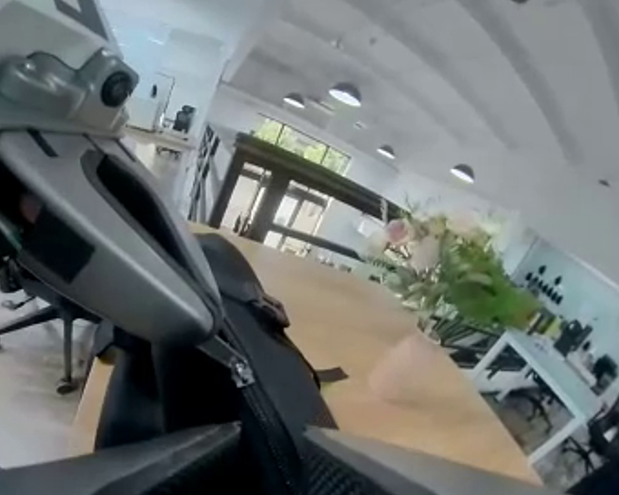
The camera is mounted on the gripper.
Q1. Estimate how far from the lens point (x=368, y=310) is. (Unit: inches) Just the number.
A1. 27.9

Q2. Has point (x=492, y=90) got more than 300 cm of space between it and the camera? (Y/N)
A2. Y

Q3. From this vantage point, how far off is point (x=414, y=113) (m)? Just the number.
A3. 5.414

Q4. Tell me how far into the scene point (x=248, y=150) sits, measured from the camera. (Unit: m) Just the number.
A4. 0.771

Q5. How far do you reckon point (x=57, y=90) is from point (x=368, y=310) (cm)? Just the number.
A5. 71.9

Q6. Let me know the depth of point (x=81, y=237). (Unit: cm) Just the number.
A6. 6.7

